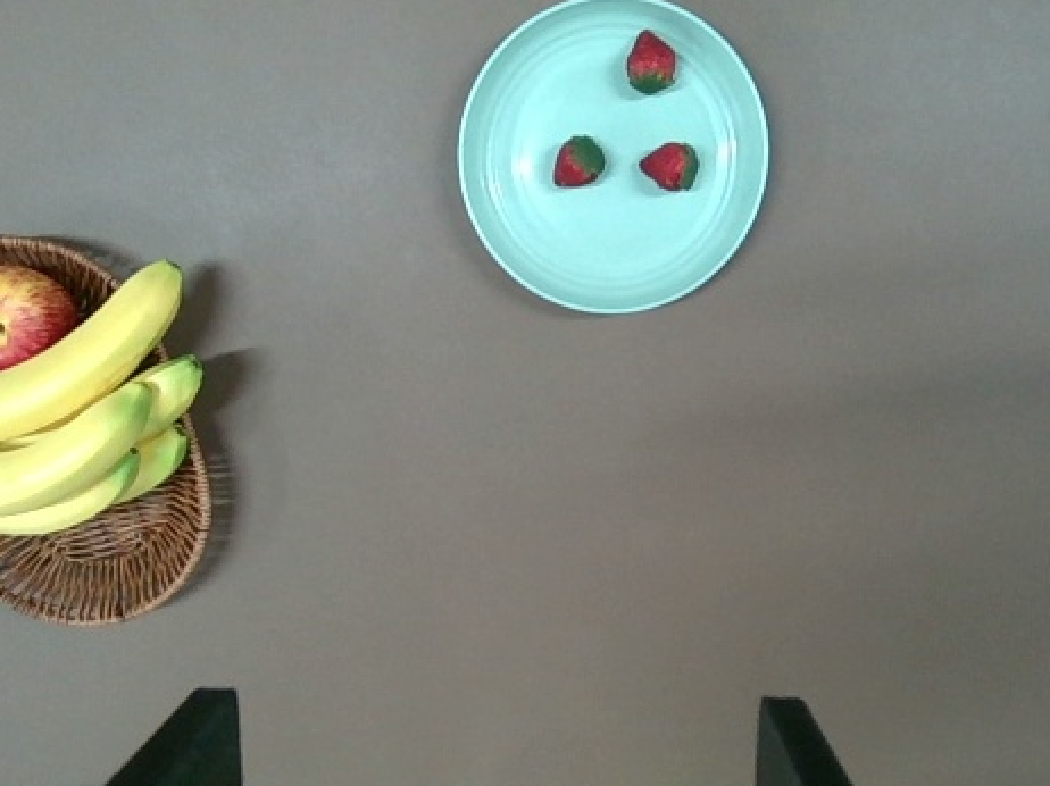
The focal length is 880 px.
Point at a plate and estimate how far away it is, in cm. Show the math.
Location: (621, 244)
Edge pixels: (460, 153), (769, 153)
Apparent size = 769 - 460 = 309 px
Physical size ≈ 20.0 cm
Depth = focal length * physical size / apparent size = 880 * 20.0 / 309 = 57.0 cm
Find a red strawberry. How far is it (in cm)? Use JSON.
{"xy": [651, 60], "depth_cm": 54.4}
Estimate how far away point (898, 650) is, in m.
0.663
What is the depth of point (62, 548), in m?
0.638
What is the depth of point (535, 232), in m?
0.583
